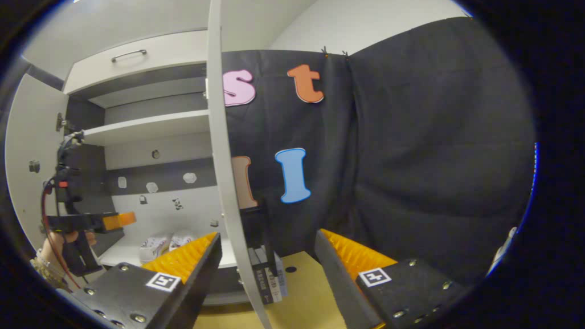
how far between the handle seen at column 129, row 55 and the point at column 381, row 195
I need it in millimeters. The vector from the handle seen at column 129, row 55 to the point at column 381, row 195 has a length of 1196 mm.
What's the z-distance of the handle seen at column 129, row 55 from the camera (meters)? The handle seen at column 129, row 55 appears at a camera distance of 0.249 m.
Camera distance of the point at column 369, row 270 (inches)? Seen from the camera, the point at column 369, row 270 lies at a depth of 3.0 in.
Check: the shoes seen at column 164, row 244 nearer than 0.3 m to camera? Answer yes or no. No
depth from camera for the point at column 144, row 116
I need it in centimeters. Measured from the camera, the point at column 144, row 116 is 49.0 cm away.
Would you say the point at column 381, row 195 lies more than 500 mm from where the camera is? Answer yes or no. Yes
